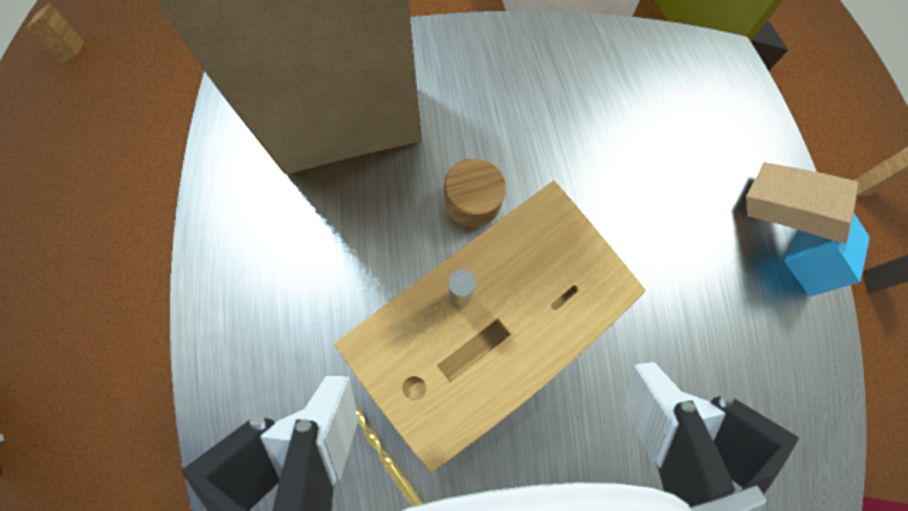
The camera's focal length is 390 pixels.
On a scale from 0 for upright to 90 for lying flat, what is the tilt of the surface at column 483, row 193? Approx. 90 degrees.
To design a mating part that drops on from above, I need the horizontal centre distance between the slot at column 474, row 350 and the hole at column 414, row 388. Approx. 34 millimetres.
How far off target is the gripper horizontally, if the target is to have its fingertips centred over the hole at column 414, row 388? Approx. 32 millimetres.
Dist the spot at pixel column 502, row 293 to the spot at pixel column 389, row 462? Approx. 104 millimetres.
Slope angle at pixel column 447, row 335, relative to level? Approx. 0 degrees.
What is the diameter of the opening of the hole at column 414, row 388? Approx. 12 millimetres.
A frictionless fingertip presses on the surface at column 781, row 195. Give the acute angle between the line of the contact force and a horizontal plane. Approx. 43 degrees.
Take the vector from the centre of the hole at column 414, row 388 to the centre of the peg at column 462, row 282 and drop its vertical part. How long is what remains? Approx. 49 millimetres.
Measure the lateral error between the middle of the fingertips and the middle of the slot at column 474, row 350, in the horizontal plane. Approx. 18 millimetres.
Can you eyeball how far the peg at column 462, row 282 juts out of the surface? Approx. 38 millimetres.
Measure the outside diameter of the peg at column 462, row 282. Approx. 11 millimetres.
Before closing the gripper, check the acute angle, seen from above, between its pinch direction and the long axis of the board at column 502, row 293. Approx. 36 degrees.
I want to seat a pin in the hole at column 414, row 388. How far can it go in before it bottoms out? Approx. 6 millimetres.
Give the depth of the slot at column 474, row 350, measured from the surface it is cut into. Approx. 12 millimetres.
